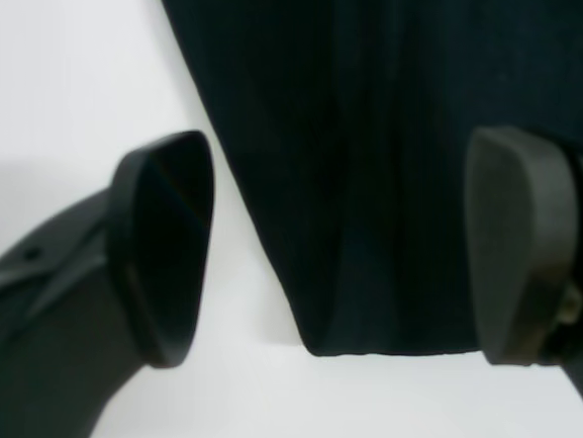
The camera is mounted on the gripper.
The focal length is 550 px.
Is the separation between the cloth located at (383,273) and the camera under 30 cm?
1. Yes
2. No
1. Yes
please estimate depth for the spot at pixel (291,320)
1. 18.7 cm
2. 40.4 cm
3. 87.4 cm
1. 18.7 cm
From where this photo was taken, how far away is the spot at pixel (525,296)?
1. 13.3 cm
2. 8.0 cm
2. 8.0 cm
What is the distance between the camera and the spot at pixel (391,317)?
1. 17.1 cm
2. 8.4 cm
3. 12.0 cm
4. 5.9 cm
1. 17.1 cm
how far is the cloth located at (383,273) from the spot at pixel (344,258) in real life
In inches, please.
0.5 in.
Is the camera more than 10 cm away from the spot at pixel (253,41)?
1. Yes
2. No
1. Yes
